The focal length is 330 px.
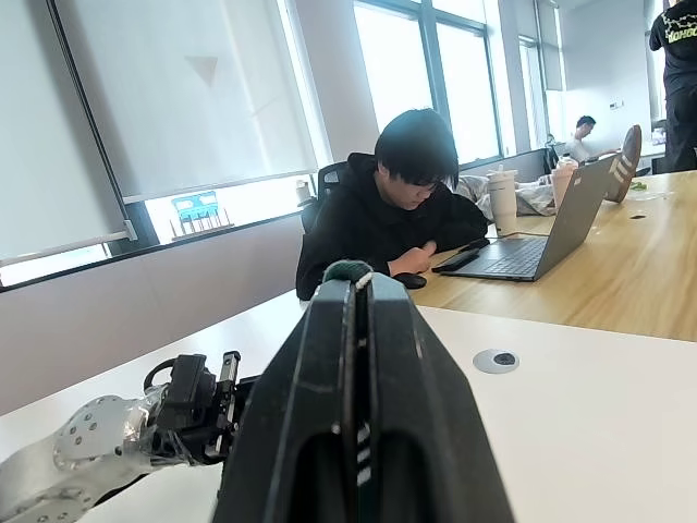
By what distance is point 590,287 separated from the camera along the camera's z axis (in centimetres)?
60.4

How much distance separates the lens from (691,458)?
0.860 feet

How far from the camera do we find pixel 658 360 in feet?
1.262

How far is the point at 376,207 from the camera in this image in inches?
40.73

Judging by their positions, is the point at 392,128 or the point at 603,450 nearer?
the point at 603,450

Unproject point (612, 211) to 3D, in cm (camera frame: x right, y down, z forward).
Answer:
(88.8, -21.6, 112.9)

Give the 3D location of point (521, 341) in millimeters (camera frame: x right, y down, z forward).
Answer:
(248, 98, 488)

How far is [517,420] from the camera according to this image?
0.351 meters

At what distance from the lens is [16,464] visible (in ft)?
0.791

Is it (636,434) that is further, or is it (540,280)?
(540,280)

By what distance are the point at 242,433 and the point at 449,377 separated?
40 mm

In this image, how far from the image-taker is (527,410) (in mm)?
362

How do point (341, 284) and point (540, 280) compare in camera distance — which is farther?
point (540, 280)

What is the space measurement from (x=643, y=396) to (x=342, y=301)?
41.7 centimetres

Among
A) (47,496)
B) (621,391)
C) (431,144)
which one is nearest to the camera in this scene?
(47,496)

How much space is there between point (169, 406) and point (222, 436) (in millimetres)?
46

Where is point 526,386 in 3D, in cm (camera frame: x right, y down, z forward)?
(21.0, 13.4, 40.0)

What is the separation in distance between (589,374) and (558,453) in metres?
0.138

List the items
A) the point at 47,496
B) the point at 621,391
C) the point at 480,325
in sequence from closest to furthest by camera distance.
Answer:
1. the point at 47,496
2. the point at 621,391
3. the point at 480,325

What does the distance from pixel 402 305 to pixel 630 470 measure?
0.330m

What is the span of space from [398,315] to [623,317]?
22.84 inches

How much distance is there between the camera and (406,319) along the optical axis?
0.070 meters

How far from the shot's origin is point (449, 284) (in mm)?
806
